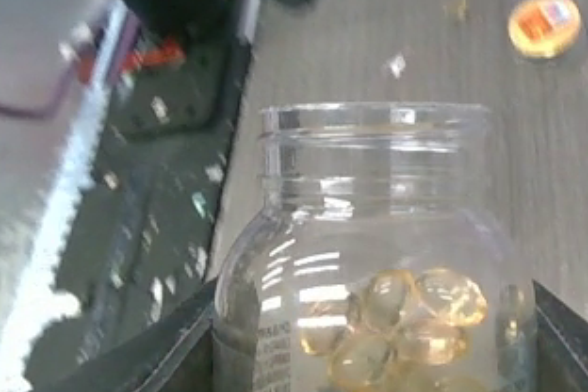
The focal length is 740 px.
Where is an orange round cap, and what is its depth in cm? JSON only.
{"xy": [545, 25], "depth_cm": 38.2}
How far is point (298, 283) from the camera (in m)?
0.10
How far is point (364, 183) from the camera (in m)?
0.10
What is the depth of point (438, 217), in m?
0.10
